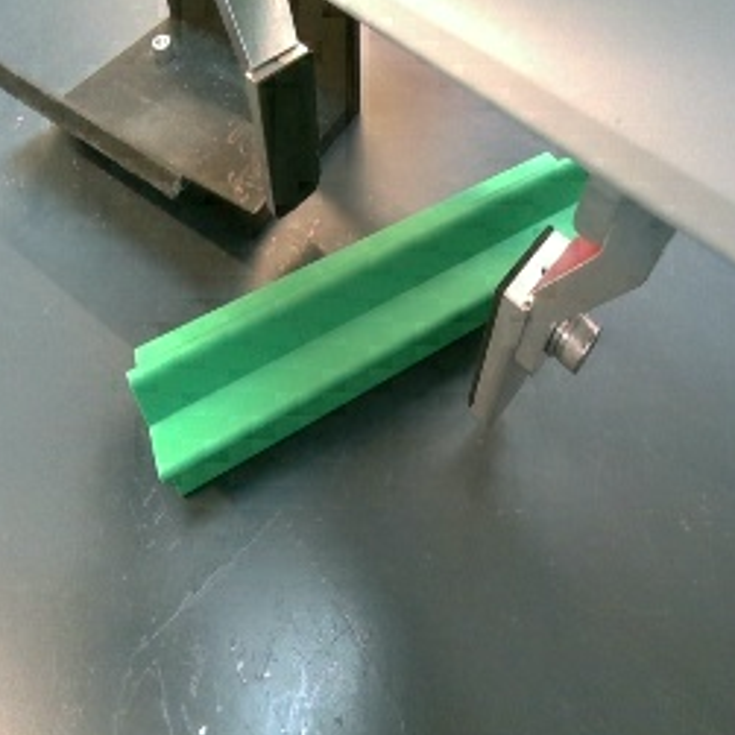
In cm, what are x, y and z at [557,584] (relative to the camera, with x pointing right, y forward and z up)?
(5.1, 12.2, -4.4)

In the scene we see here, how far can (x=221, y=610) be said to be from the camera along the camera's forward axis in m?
0.120

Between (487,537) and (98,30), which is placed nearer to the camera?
(487,537)

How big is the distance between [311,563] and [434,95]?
0.177 m

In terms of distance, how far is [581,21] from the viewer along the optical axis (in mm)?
62

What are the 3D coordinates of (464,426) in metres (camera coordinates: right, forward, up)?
(0.030, 0.143, -0.014)

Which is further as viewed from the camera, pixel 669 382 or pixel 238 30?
pixel 669 382

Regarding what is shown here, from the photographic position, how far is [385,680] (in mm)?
112

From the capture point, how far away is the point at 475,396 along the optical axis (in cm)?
13.5

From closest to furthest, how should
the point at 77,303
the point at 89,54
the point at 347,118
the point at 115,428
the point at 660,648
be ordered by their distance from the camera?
the point at 660,648 → the point at 115,428 → the point at 77,303 → the point at 347,118 → the point at 89,54

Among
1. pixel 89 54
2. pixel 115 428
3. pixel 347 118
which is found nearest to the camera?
pixel 115 428

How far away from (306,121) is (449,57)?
88 mm

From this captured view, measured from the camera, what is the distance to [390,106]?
0.218m

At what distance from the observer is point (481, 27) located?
0.069 meters

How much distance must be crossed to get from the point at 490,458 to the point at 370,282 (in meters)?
0.054

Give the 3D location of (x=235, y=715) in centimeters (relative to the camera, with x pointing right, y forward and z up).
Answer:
(-3.2, 10.9, -6.3)

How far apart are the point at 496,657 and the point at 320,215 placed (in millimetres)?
134

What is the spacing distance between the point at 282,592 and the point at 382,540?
29 mm

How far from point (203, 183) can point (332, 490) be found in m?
0.109

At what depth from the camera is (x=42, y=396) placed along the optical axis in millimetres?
149

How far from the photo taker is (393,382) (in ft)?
0.493

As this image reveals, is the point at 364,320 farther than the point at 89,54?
No

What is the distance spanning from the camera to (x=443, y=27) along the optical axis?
72mm
